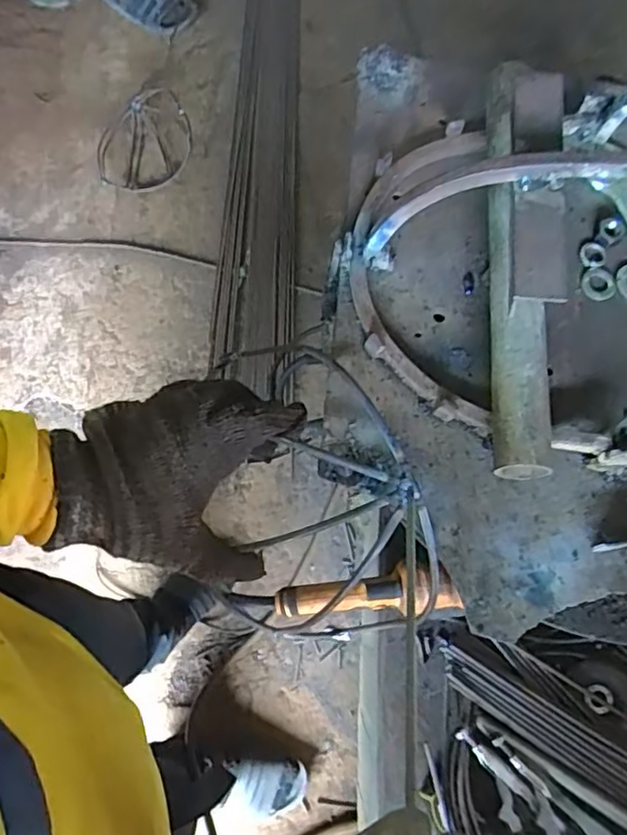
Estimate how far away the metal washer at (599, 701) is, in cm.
63.2
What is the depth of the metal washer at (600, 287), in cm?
42.6
